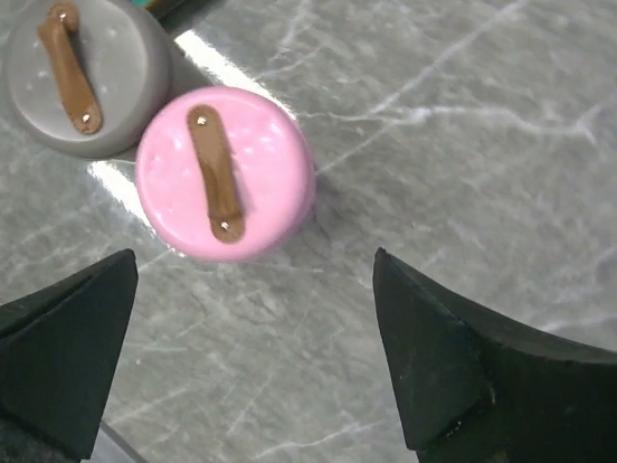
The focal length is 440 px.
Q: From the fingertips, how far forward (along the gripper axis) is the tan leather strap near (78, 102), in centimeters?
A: 13 centimeters.
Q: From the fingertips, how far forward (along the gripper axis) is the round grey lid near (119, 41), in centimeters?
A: 16 centimeters.
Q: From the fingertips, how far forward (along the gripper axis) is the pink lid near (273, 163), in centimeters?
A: 10 centimeters.
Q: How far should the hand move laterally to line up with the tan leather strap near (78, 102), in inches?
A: Left: 4 inches.
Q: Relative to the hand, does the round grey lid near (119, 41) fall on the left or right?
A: Left.
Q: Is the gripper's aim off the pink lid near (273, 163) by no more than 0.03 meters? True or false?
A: False.
